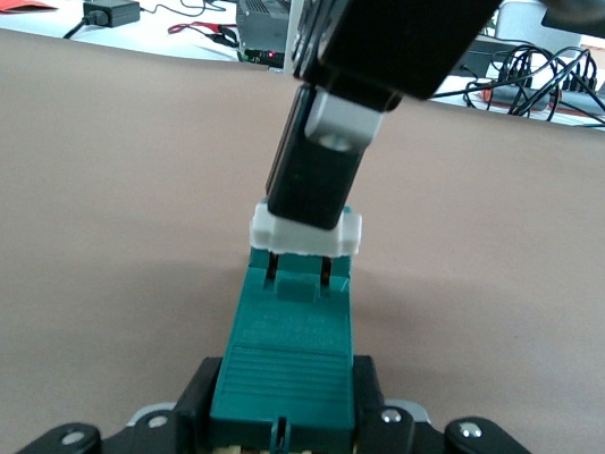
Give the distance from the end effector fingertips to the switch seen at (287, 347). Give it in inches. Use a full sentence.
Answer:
Measured from the fingertips, the switch seen at (287, 347) is 1.1 inches away.
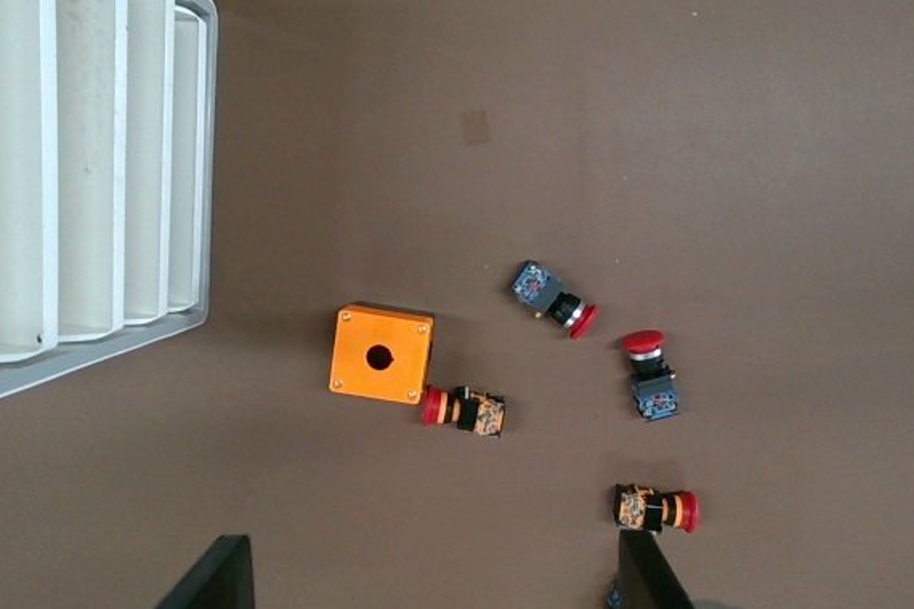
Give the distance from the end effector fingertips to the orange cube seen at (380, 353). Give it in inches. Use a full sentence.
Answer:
Measured from the fingertips, the orange cube seen at (380, 353) is 14.6 inches away.
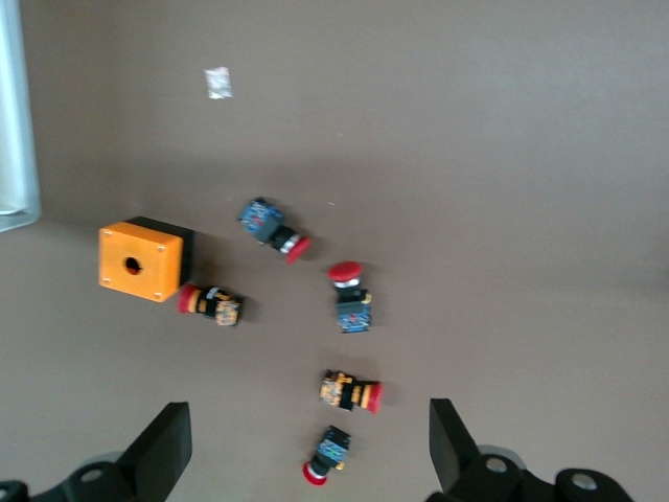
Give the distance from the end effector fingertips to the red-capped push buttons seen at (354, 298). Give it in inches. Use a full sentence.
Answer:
Measured from the fingertips, the red-capped push buttons seen at (354, 298) is 11.7 inches away.
